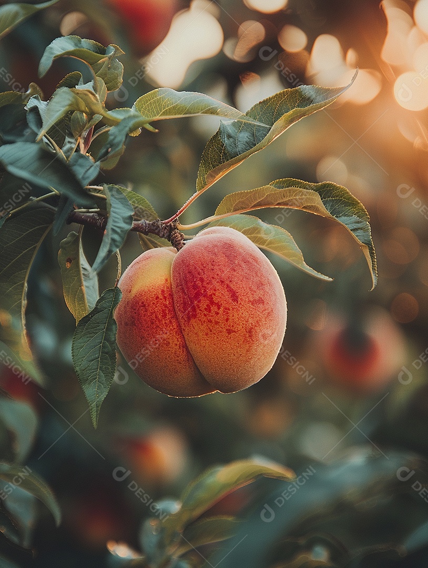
which one is more distant the ripe peach seen at (201,315) or the spot at (335,481)
A. the spot at (335,481)
B. the ripe peach seen at (201,315)
Answer:
A
How far off is the yellow-green leaf seen at (311,203) from whoever took this picture?
A. 71.0 cm
B. 19.6 cm
C. 37.3 cm
D. 10.3 cm
Answer:
C
From where this photo was taken, how far away is the spot at (136,344)?
A. 87.2 cm
B. 40.1 cm
C. 18.5 cm
Answer:
B
